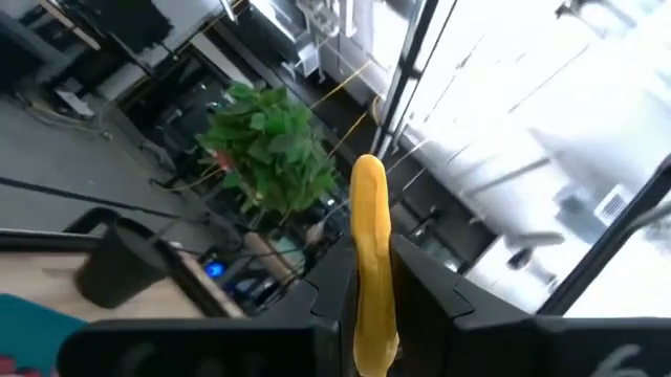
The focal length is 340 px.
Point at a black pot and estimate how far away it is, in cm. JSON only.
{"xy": [124, 267], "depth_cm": 48.6}
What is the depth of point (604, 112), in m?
2.464
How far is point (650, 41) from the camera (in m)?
1.997
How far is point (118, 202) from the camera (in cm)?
316.5
